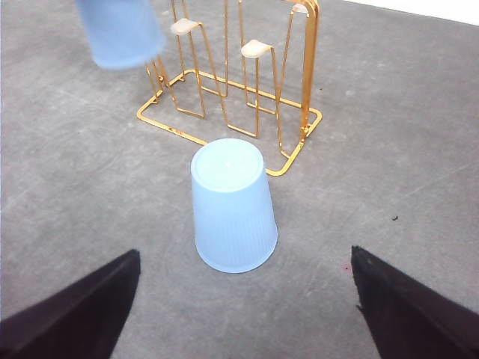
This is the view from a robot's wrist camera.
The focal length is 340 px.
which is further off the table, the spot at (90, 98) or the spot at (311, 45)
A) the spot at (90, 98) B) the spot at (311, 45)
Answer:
B
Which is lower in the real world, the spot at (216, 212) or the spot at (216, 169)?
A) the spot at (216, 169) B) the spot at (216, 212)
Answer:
B
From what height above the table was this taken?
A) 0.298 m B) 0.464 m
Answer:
A
